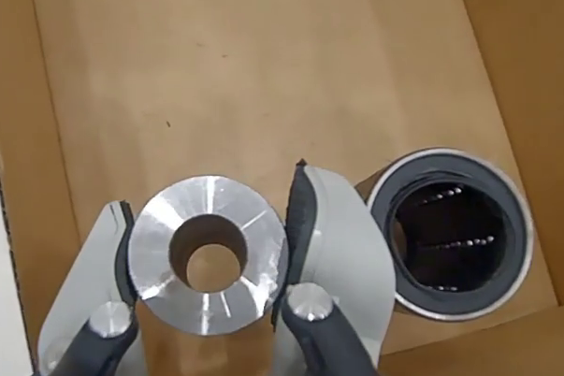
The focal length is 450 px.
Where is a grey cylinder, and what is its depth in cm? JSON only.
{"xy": [455, 224], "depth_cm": 15.5}
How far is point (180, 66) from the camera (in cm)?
20.9
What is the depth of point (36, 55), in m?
0.199
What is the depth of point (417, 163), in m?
0.136
